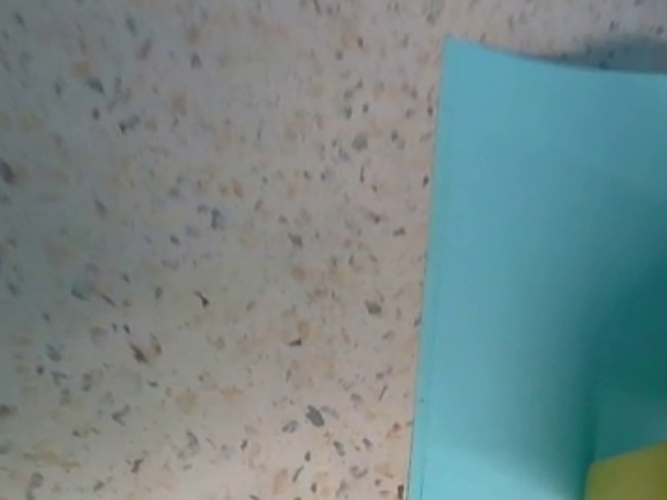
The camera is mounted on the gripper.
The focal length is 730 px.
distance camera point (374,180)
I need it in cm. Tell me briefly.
In camera coordinates, point (374,180) has a depth of 15.8 centimeters.
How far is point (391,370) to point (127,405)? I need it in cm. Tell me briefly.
The real-world distance between point (391,370) and point (127,405) is approximately 5.8 centimeters.
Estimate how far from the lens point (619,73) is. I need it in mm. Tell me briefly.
The distance from the camera to point (619,73) is 201 millimeters.
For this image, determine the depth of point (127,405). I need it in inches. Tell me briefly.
In this image, the depth of point (127,405) is roughly 5.1 inches.
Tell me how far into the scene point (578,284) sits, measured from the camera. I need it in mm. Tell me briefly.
The distance between the lens and point (578,284) is 191 millimeters.
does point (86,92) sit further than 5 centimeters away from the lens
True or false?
true
